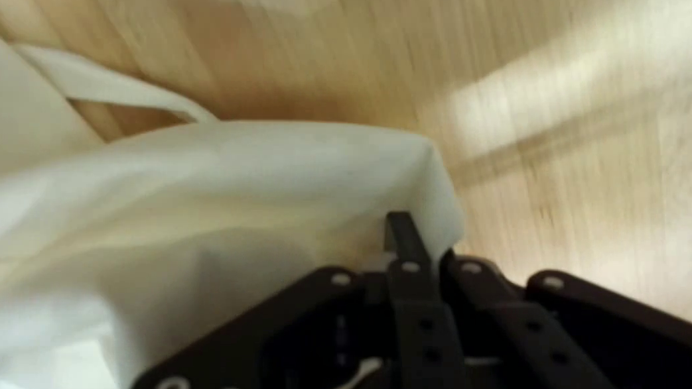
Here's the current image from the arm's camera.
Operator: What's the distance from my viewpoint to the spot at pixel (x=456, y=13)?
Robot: 17.4 cm
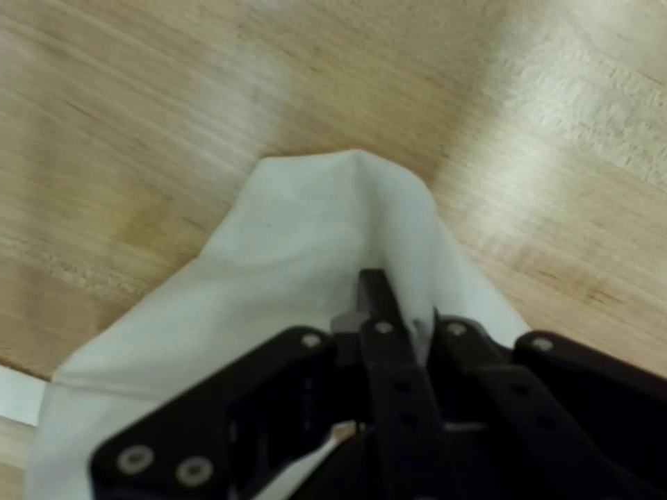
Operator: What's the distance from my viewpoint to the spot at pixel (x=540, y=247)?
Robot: 19.8 cm
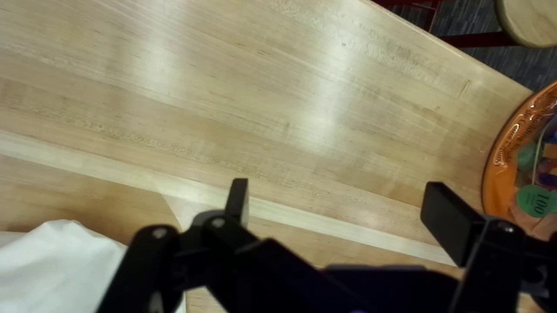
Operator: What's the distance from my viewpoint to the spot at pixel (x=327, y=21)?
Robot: 34.7 cm
